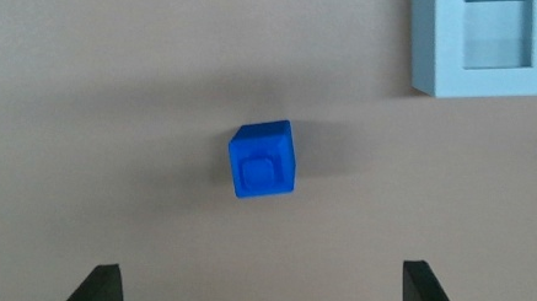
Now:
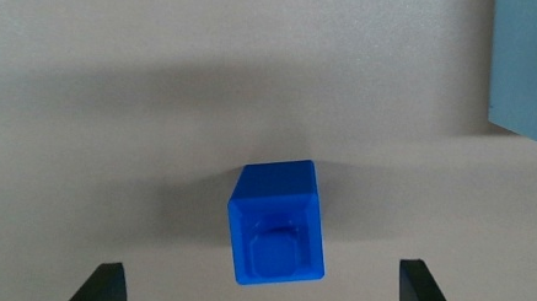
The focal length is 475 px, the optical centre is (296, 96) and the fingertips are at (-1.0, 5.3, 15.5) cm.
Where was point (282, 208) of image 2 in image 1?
[263, 145]
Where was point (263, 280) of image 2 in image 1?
[254, 193]
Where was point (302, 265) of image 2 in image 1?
[278, 181]
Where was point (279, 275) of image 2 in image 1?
[264, 188]
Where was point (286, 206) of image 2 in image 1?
[266, 143]
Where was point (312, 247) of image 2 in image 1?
[284, 169]
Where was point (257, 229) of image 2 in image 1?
[247, 158]
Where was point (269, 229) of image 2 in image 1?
[254, 157]
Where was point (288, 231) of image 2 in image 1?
[267, 158]
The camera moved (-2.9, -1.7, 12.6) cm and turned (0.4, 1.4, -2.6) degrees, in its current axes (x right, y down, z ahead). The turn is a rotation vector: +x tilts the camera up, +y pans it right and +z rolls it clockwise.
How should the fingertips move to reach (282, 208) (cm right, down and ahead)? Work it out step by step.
Same point in image 1: (263, 145)
Lens distortion: small
Corrected for the turn = (263, 145) rotated by (-0.4, -1.4, 2.6) degrees = (249, 147)
Parallax in y = 147 - 208 = -61 px
Pixels from centre = 147 - 96 = 51 px
Depth = (focal length × move down - pixels from centre × move ahead) / parallax = (475 × (-1.7) - 51 × 12.6) / (-61) = (-807.5 - 642.6) / (-61) = -1450.1 / (-61) = 23.8 cm
Right of the camera = (x - centre x) × depth / focal length = (282 - 296) × 23.8 / 475 = -0.7 cm
Down from the camera = (y - centre y) × depth / focal length = (208 - 96) × 23.8 / 475 = 5.6 cm
From the fingertips = (right, down, depth) - fingertips = (-0.7, 5.6, 23.8) - (-1.0, 5.3, 15.5) = (0.3, 0.3, 8.3) cm
Between the fingers? no
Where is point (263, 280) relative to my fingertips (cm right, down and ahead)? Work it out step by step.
Same point in image 1: (254, 193)
Lens distortion: small
Corrected for the turn = (254, 193) rotated by (-0.4, -1.4, 2.6) degrees = (238, 194)
Parallax in y = 194 - 280 = -86 px
Pixels from centre = 194 - 96 = 98 px
Depth = (focal length × move down - pixels from centre × move ahead) / parallax = (475 × (-1.7) - 98 × 12.6) / (-86) = (-807.5 - 1234.8) / (-86) = -2042.3 / (-86) = 23.7 cm
Right of the camera = (x - centre x) × depth / focal length = (263 - 296) × 23.7 / 475 = -1.6 cm
Down from the camera = (y - centre y) × depth / focal length = (280 - 96) × 23.7 / 475 = 9.2 cm
From the fingertips = (right, down, depth) - fingertips = (-1.6, 9.2, 23.7) - (-1.0, 5.3, 15.5) = (-0.6, 3.9, 8.2) cm
Between the fingers? no
